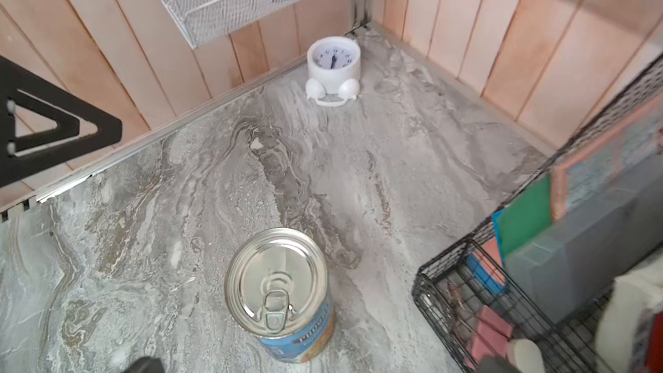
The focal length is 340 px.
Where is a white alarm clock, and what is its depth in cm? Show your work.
Location: (334, 52)
Edges: (308, 71), (360, 71)
Size in pixels = 360 - 308 = 52 px
Real size ~ 8.2 cm
Distance from the camera = focal length * real size / size in pixels = 340 * 8.2 / 52 = 53.6 cm
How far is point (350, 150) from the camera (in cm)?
49.0
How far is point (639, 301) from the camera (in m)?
0.237
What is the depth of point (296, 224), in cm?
43.1
